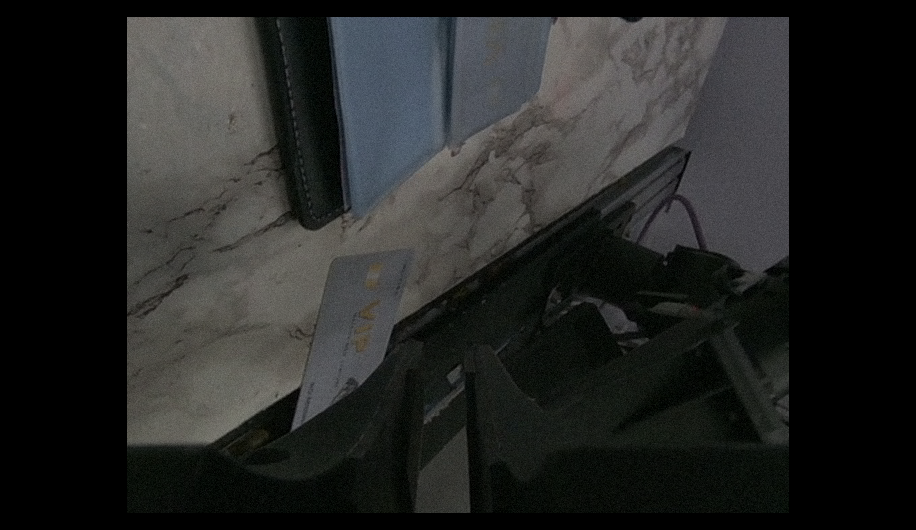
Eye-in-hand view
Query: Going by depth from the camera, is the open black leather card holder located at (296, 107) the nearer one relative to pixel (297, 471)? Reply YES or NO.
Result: NO.
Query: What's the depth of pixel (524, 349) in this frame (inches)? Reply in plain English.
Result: Its depth is about 12.0 inches.
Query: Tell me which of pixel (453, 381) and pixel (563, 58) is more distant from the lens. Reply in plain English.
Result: Pixel (453, 381) sits farther back.
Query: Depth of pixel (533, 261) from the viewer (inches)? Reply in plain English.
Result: 15.7 inches or so.
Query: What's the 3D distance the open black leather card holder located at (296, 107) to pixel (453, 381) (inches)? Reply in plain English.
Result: roughly 9.7 inches
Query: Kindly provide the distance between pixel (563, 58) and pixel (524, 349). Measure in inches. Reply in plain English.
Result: Somewhere around 6.4 inches.
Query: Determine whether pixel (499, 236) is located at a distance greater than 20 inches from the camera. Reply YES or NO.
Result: NO.
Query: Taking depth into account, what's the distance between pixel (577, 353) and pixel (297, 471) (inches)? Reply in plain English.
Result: Best guess: 10.3 inches.
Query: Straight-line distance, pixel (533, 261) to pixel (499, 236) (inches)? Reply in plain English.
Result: 3.3 inches
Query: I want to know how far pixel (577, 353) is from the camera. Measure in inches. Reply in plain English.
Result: About 12.0 inches.
